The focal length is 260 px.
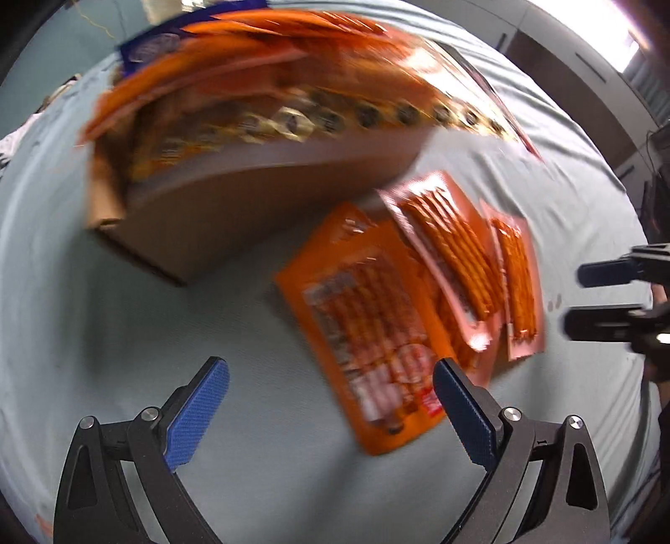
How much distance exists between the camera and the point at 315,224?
0.142 m

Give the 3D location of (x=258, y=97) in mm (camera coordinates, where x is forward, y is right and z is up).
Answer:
(67, -24, 63)

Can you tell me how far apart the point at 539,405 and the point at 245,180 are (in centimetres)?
21.7

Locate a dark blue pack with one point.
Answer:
(159, 42)

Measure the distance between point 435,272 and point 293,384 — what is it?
3.76 inches

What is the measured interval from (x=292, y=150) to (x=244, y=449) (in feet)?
0.441

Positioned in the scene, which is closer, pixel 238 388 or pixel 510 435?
pixel 510 435

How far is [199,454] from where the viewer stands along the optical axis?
0.332 ft

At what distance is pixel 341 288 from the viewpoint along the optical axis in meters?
0.131

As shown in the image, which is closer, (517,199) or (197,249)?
(197,249)

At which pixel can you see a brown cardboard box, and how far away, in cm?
[235,209], 10.4 cm

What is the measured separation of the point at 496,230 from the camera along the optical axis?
14.2 centimetres

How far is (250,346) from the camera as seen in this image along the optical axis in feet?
0.395

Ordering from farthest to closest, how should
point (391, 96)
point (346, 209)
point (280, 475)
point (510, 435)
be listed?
point (346, 209) → point (280, 475) → point (391, 96) → point (510, 435)

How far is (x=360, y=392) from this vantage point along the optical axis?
0.391 feet

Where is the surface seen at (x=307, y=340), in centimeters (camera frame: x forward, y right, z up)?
(12.4, -1.2, -2.7)

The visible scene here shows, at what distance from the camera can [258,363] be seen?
0.389 ft

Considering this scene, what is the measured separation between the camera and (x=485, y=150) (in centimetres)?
17.2

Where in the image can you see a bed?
(105, 335)

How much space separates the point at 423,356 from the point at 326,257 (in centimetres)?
7.3
